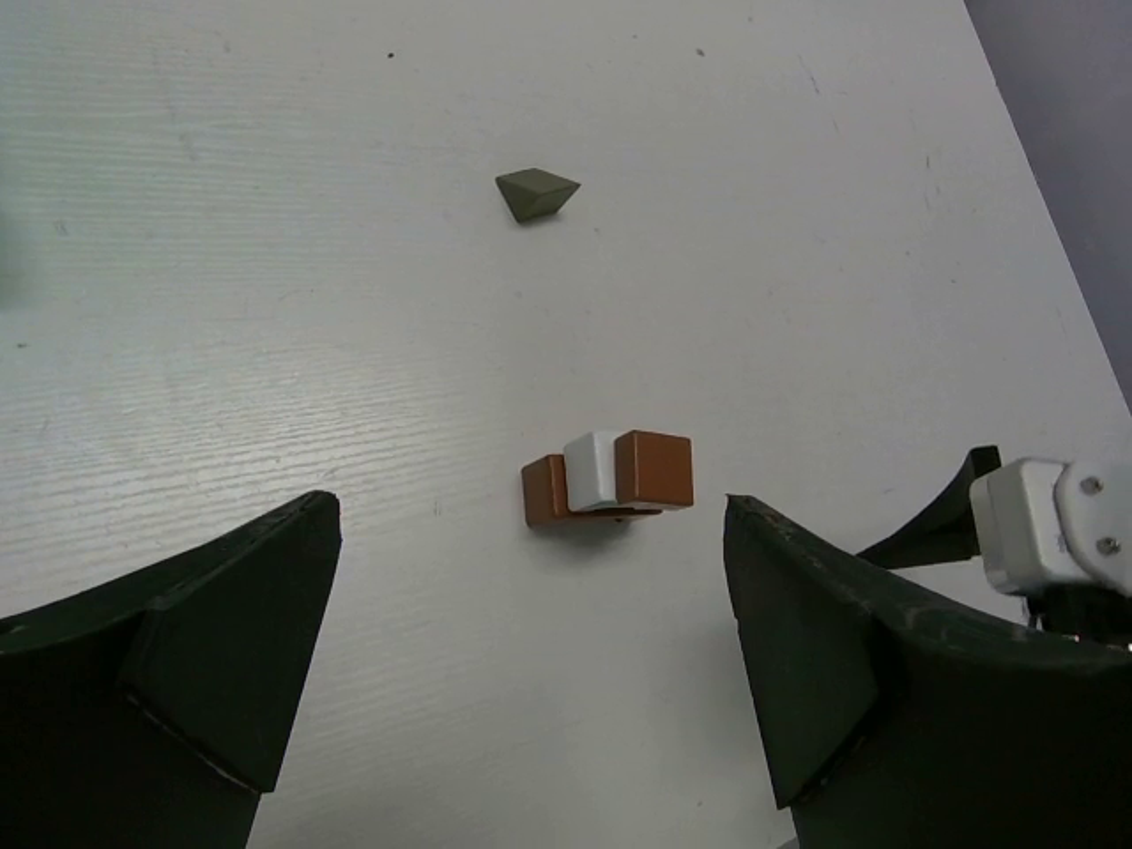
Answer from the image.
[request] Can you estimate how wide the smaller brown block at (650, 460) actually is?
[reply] approximately 3.2 cm
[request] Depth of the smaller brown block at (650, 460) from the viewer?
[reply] approximately 28.3 cm
